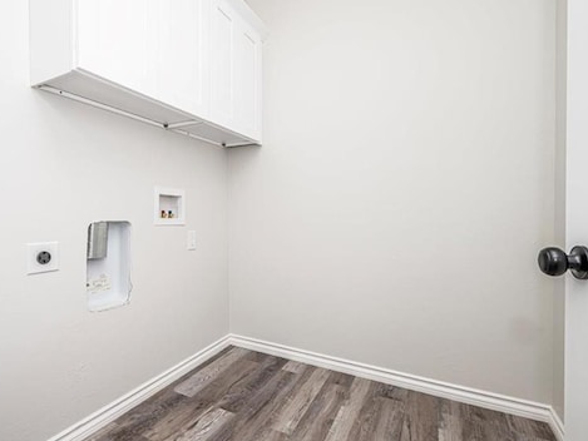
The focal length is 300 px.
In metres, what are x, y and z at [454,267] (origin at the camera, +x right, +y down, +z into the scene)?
(0.86, 0.25, 1.82)

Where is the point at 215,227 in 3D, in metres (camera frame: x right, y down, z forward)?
(-0.61, 0.05, 2.20)

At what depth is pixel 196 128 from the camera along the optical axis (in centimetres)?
175

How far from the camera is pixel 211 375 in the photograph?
1.90 meters

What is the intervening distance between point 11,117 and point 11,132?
0.19ft

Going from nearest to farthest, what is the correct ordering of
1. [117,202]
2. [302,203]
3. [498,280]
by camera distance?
[117,202] < [498,280] < [302,203]

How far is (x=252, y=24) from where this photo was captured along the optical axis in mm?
1992

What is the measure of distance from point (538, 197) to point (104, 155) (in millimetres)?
2140

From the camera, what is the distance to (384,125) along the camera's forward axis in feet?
6.25

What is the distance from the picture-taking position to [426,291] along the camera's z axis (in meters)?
1.87

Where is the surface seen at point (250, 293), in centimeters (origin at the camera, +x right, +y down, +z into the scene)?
(-36, 56, 231)

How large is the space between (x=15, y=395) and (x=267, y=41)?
2.45m

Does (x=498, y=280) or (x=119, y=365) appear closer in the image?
(x=119, y=365)

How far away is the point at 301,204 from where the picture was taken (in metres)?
2.11

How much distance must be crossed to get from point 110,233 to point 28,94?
750 millimetres

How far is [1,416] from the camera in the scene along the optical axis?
1015mm

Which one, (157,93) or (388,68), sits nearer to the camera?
(157,93)

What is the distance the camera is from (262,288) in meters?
2.26

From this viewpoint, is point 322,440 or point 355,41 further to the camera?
point 355,41

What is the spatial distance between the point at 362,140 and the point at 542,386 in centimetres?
155

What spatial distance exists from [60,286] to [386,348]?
1802 millimetres

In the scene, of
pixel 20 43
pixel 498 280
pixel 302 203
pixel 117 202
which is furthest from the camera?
pixel 302 203

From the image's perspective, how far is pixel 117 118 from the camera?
1.40 m
